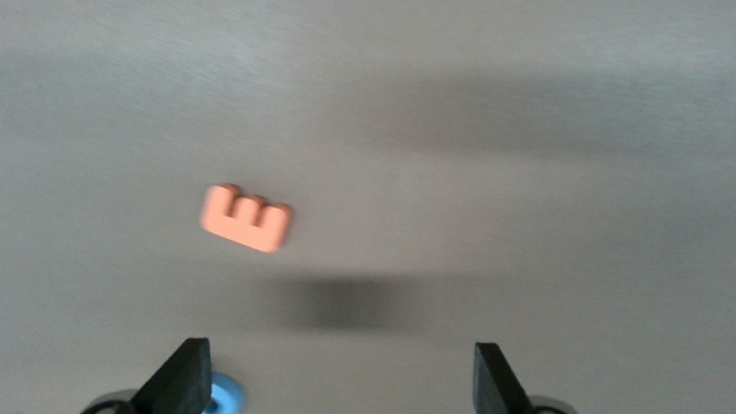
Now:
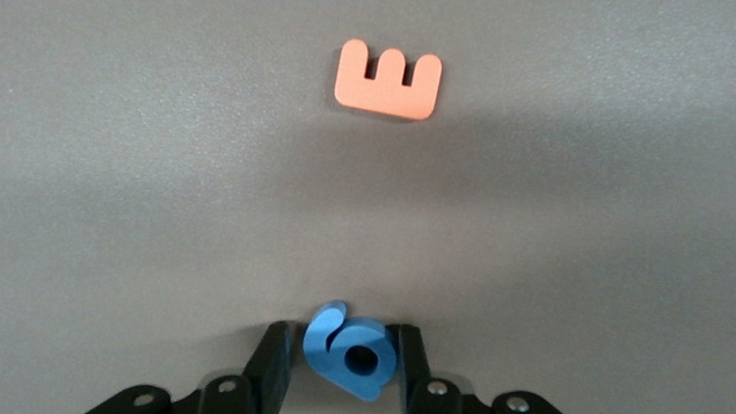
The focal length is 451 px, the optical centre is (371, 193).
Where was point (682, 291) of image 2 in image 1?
[457, 397]
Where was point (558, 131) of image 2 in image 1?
[376, 271]
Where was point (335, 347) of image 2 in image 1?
hidden
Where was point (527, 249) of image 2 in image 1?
[343, 350]
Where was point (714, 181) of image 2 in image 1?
[493, 325]
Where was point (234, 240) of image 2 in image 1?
[126, 306]
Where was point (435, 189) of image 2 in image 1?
[278, 297]
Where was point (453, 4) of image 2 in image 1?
[306, 165]
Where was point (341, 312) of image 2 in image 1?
hidden
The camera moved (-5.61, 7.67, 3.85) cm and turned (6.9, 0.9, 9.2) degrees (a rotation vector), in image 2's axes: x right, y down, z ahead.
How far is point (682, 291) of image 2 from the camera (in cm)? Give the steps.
Same point in image 1: (457, 397)
Lens distortion: small
Without the rotation = (457, 397) rotated by (-6.9, -0.9, -9.2) degrees = (493, 448)
Parallax in x = 493 − 682 = -189 px
Pixels from centre = 493 − 371 = 122 px
Depth = (focal length × move right − pixels from centre × move ahead) / parallax = (451 × (-5.61) − 122 × 3.85) / (-189) = (-2530.11 − 469.7) / (-189) = -2999.81 / (-189) = 15.9 cm
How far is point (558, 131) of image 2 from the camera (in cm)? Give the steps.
Same point in image 1: (376, 271)
Lens distortion: small
Without the rotation = (376, 271) rotated by (-6.9, -0.9, -9.2) degrees = (386, 327)
Parallax in y = 327 − 131 = 196 px
Pixels from centre = 327 − 193 = 134 px
Depth = (focal length × move down − pixels from centre × move ahead) / parallax = (451 × 7.67 − 134 × 3.85) / 196 = (3459.17 − 515.9) / 196 = 2943.27 / 196 = 15.0 cm
